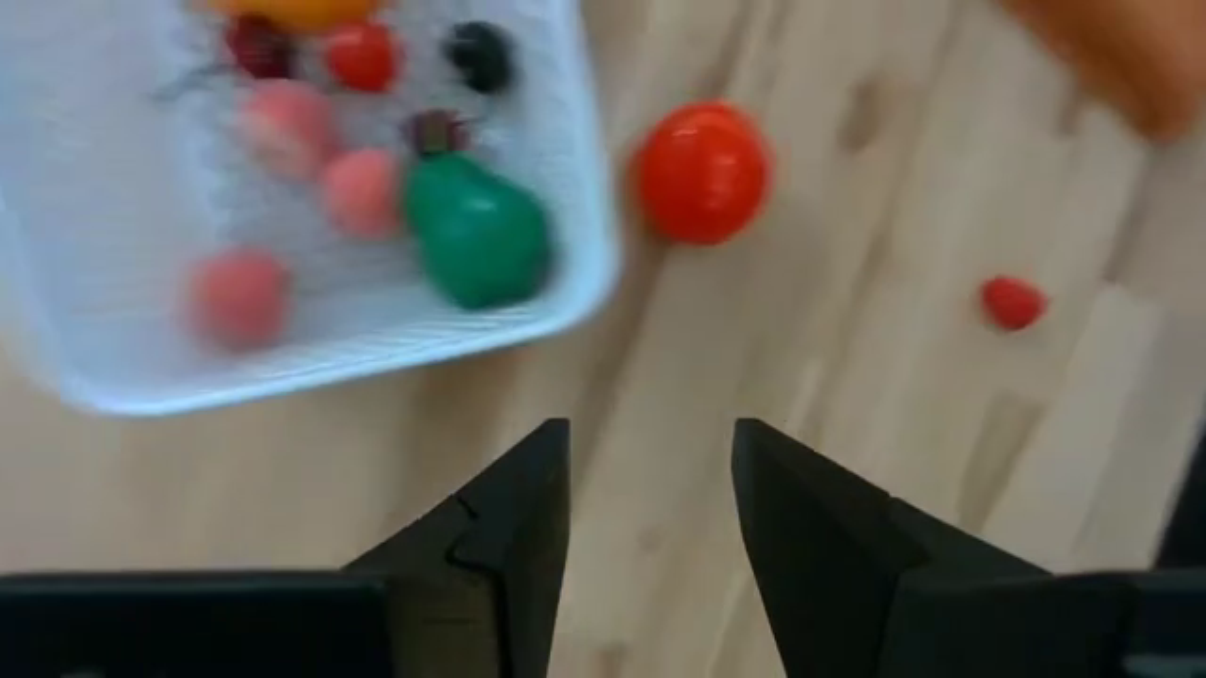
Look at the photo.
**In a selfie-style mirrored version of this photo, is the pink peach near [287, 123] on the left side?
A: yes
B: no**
B

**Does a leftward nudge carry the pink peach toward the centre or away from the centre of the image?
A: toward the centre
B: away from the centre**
B

